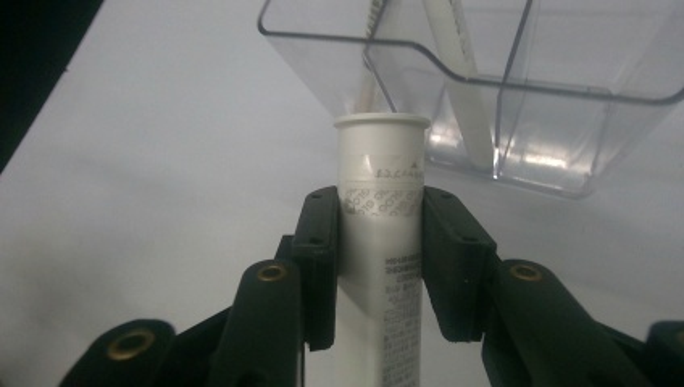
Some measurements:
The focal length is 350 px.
<question>Estimate how far from the lens the white cylindrical tube at pixel (381, 162) is. (in centimetres)</question>
<answer>Around 7.9 cm</answer>
<question>Estimate how far from the lens pixel (594, 74) is. (in centimetres)</question>
<answer>Around 17.7 cm</answer>
<question>Estimate how far from the lens pixel (10, 233) is. (in centimetres)</question>
<answer>Around 31.2 cm</answer>
<question>Estimate how far from the lens pixel (515, 42) is. (in centimetres)</question>
<answer>Around 19.3 cm</answer>
<question>Estimate how far from the lens pixel (484, 208) is. (in centimetres)</question>
<answer>Around 17.7 cm</answer>
<question>Estimate how far from the lens pixel (407, 174) is. (in centimetres)</question>
<answer>Around 8.2 cm</answer>
<question>Kindly provide the distance between pixel (484, 208) and pixel (10, 233). (in centimetres)</question>
<answer>Around 39.4 cm</answer>
